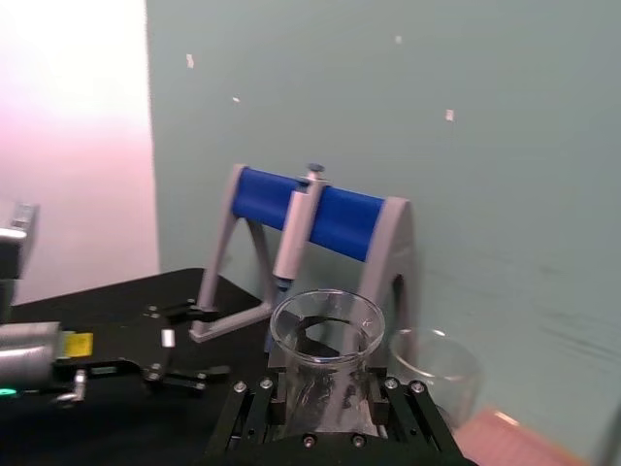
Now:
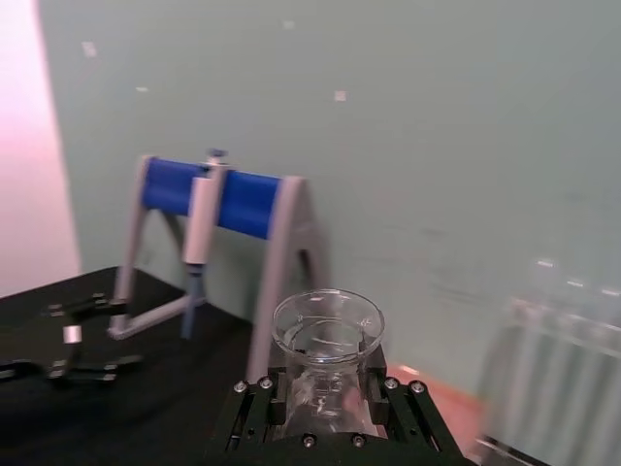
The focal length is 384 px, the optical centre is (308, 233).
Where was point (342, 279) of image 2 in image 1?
[435, 309]
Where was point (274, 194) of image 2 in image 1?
[377, 215]
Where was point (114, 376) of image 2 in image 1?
[204, 385]
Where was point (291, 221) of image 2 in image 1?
[392, 245]
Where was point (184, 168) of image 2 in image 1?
[279, 180]
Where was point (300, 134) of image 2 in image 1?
[400, 152]
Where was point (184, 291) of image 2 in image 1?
[261, 301]
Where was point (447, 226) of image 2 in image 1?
[569, 264]
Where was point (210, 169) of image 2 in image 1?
[309, 184]
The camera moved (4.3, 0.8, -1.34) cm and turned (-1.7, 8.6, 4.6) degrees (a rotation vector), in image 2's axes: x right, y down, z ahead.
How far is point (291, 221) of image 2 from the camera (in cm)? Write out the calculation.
Same point in image 1: (392, 245)
Lens distortion: small
Corrected for the turn = (392, 245) rotated by (1.7, -8.6, -4.6) degrees = (333, 229)
Parallax in x = 333 - 291 = 42 px
Pixels from centre = 333 - 308 = 25 px
Depth = (focal length * move right - pixels from centre * move ahead) / parallax = (384 * 4.3 - 25 * (-1.34)) / 42 = (1651.2 - (-33.5)) / 42 = 1684.7 / 42 = 40.1 cm
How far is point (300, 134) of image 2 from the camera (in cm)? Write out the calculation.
Same point in image 1: (400, 152)
Lens distortion: small
Corrected for the turn = (400, 152) rotated by (1.7, -8.6, -4.6) degrees = (334, 137)
Parallax in x = 334 - 300 = 34 px
Pixels from centre = 334 - 308 = 26 px
Depth = (focal length * move right - pixels from centre * move ahead) / parallax = (384 * 4.3 - 26 * (-1.34)) / 34 = (1651.2 - (-34.84)) / 34 = 1686.04 / 34 = 49.6 cm
